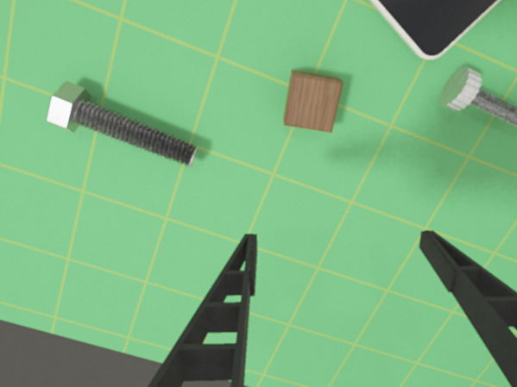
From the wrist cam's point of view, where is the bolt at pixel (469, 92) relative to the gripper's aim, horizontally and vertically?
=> That's 3.2 inches right and 1.8 inches up.
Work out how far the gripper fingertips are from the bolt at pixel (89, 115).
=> I estimate 6.2 inches.
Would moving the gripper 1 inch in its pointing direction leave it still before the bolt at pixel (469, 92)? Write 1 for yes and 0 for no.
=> 1
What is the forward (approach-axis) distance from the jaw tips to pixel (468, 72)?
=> That'd be 3.3 inches.
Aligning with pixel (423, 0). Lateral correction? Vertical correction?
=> Correction is 2.2 inches right and 3.7 inches up.
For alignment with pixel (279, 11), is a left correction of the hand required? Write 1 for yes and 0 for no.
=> 1
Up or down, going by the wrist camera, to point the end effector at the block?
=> Direction: up.
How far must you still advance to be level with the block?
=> About 3.2 inches.
